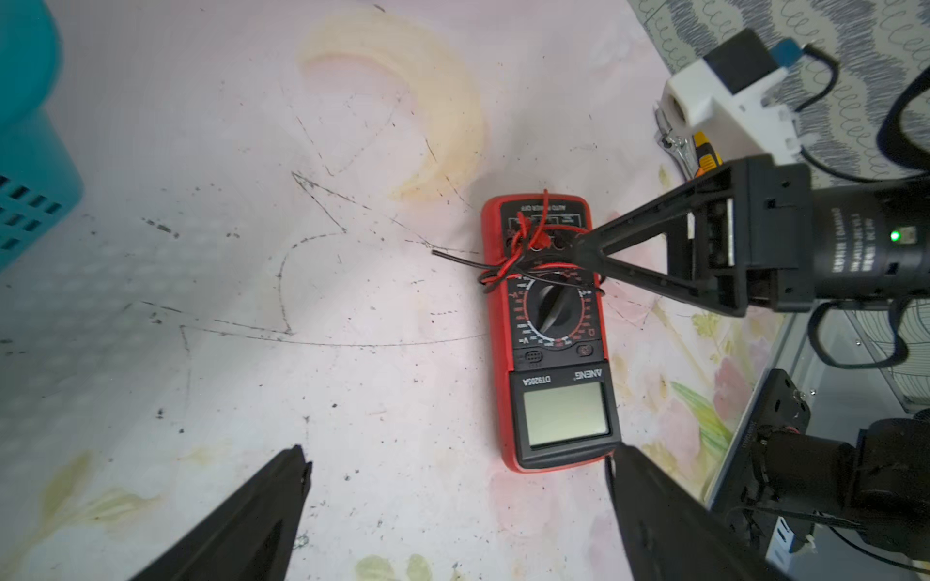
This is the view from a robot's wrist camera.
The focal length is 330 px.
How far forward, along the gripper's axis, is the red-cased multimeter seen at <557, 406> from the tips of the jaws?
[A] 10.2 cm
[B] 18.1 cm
[A] 10.2 cm
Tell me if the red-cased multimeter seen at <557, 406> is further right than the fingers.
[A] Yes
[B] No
[A] Yes
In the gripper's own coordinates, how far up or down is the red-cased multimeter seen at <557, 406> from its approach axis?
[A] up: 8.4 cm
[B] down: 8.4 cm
[B] down: 8.4 cm
